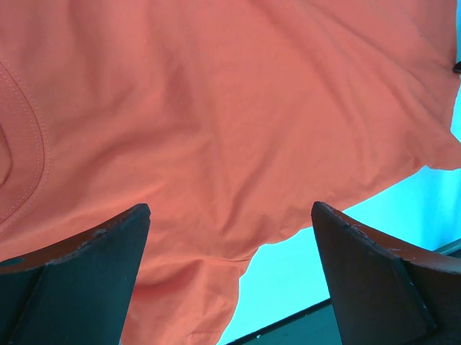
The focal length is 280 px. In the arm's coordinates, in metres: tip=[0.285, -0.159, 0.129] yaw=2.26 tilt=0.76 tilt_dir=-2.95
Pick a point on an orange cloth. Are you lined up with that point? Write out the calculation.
Orange cloth: at (216, 108)
Spot straight below the gripper: (176, 166)
Gap right in the picture ≈ 0.039 m
Gap up in the picture ≈ 0.052 m
Picture right, in the arm's axes = (cos(yaw), sin(yaw)) = (cos(2.26), sin(2.26)) = (-0.636, 0.772)
Picture up, in the arm's axes = (-sin(yaw), cos(yaw)) = (-0.772, -0.636)
Move = gap right × picture right + gap up × picture up = 0.039 × (-0.636, 0.772) + 0.052 × (-0.772, -0.636) = (-0.065, -0.003) m
Goal = tip + move = (0.285, -0.159) + (-0.065, -0.003) = (0.220, -0.162) m
Length of the move = √((-0.065)² + (-0.003)²) = 0.065 m
Lined up (within 0.02 m)? 0.065 ≥ 0.02, so no
